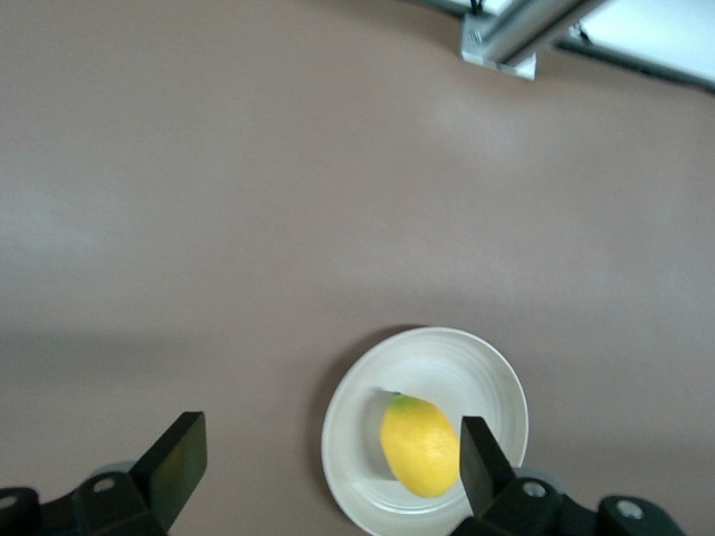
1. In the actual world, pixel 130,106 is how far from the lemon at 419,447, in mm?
357 mm
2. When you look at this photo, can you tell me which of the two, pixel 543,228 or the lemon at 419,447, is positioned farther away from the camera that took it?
That would be pixel 543,228.
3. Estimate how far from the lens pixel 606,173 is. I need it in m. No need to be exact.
About 0.46 m from the camera.
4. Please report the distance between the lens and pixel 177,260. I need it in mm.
Somewhere near 355 mm.
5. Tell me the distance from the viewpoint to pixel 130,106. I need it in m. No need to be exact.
Around 0.34 m.
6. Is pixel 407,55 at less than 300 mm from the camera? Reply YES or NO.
NO
